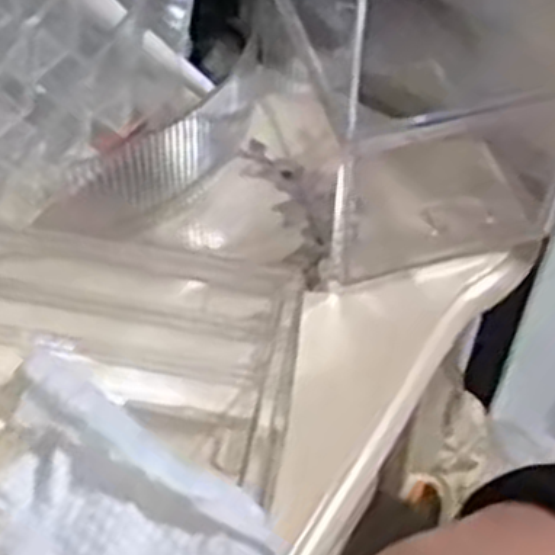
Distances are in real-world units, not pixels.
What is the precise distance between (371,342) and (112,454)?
201 millimetres

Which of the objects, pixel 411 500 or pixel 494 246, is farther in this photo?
pixel 411 500

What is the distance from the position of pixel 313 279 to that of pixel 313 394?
0.168ft

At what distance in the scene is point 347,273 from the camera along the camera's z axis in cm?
50.1

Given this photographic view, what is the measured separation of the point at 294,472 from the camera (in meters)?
0.49

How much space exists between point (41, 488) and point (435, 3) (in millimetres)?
354

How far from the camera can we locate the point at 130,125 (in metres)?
0.48

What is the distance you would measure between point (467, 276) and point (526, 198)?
6.7 centimetres

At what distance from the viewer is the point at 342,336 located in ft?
1.64

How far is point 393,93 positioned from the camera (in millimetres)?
567

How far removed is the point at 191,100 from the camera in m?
0.50

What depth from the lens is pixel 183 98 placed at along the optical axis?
501 millimetres

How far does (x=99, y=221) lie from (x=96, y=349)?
100mm

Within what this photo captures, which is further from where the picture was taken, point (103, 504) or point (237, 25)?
point (237, 25)

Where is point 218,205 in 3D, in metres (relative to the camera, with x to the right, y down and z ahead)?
(-0.027, -0.034, 0.528)

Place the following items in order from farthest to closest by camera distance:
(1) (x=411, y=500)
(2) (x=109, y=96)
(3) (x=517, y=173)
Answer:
1. (1) (x=411, y=500)
2. (3) (x=517, y=173)
3. (2) (x=109, y=96)

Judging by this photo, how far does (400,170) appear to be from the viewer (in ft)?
1.77

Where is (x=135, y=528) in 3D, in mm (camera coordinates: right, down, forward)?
(-38, 69, 320)

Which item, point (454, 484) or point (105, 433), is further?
point (454, 484)

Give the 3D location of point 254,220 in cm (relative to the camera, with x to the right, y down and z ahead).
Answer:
(-1.0, -2.7, 52.8)

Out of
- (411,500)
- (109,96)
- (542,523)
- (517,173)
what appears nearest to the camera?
(542,523)

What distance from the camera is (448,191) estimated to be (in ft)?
1.79

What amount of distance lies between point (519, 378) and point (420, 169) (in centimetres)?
79.0
